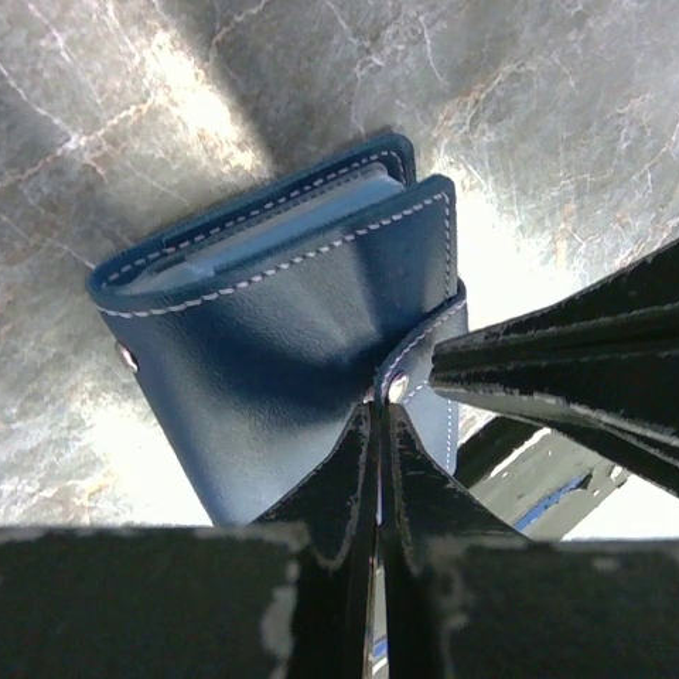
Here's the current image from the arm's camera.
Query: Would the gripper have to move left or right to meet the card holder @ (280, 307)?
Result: left
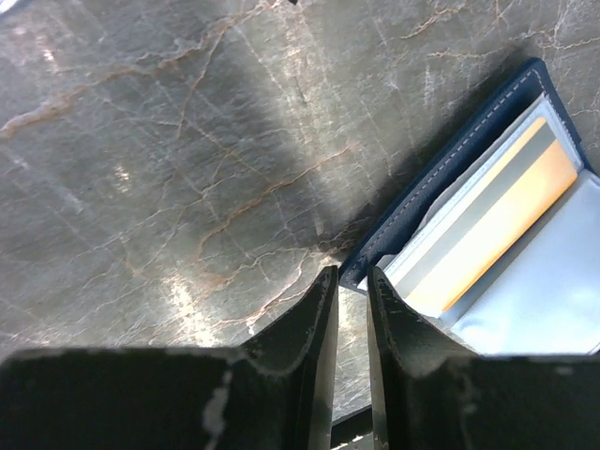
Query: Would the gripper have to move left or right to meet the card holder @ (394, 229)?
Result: right
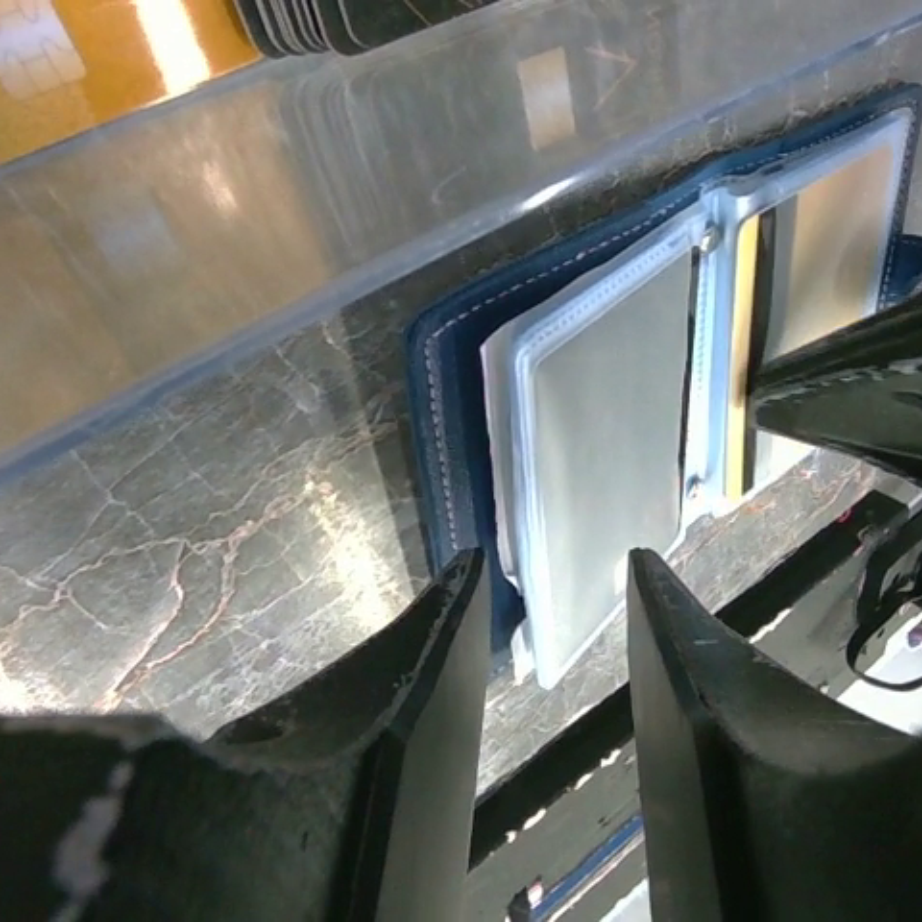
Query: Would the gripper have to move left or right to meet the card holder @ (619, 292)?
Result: right
